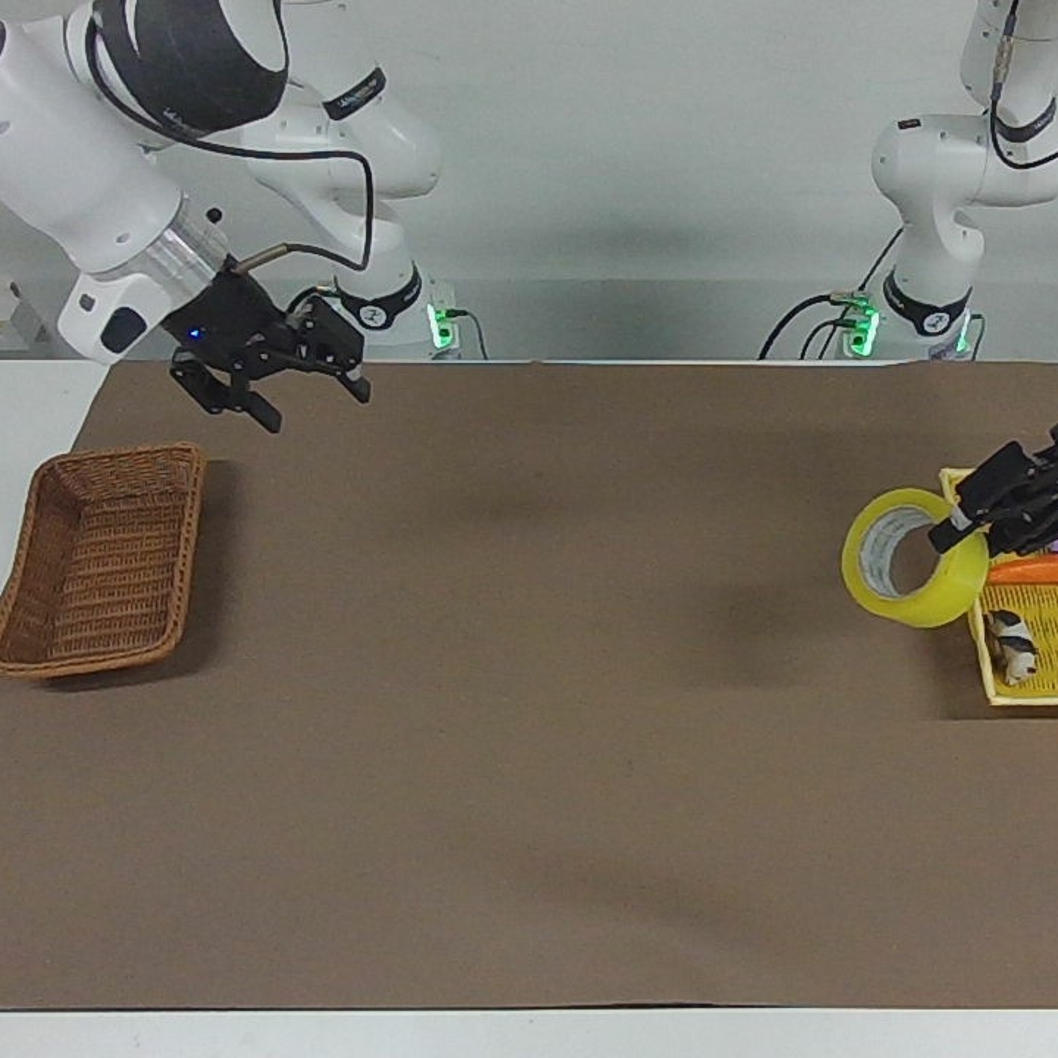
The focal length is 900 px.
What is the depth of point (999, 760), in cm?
91.6
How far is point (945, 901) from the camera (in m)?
0.836
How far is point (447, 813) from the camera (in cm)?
87.8
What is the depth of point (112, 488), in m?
1.075
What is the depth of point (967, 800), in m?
0.891
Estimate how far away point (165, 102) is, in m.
0.576
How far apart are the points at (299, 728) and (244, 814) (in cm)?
9.6
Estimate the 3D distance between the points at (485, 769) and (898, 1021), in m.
0.437
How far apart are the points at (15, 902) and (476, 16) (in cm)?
138.2
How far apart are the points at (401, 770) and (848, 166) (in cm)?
137.1
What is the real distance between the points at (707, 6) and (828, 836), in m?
1.303
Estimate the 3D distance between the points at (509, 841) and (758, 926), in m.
0.244
